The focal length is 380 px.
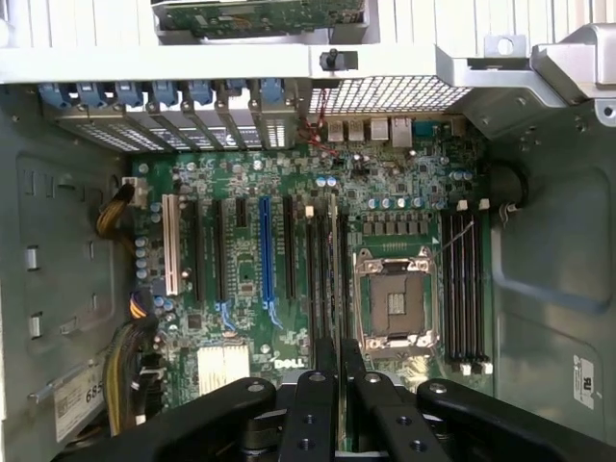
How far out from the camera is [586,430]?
0.796 ft

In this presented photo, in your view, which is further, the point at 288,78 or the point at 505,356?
the point at 505,356

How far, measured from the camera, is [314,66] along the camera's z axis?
19.0cm

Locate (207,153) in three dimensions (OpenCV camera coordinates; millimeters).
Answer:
(-89, -73, 337)

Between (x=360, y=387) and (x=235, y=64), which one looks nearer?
(x=360, y=387)

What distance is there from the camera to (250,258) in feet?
1.117

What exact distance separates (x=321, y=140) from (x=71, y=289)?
22.6cm

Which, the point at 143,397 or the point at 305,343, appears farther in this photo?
the point at 305,343

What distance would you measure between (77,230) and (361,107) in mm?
222

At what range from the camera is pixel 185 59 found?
185 millimetres

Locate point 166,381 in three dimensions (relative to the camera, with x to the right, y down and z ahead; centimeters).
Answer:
(-12.7, 13.1, 33.7)

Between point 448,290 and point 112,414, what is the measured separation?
0.287 m

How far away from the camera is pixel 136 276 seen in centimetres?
33.6

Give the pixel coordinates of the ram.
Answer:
(334,279)

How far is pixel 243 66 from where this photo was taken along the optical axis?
187mm

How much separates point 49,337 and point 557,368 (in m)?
0.339

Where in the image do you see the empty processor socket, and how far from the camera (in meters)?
[397, 306], 0.346 meters

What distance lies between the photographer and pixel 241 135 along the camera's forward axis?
28.3 cm

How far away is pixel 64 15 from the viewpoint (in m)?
0.345
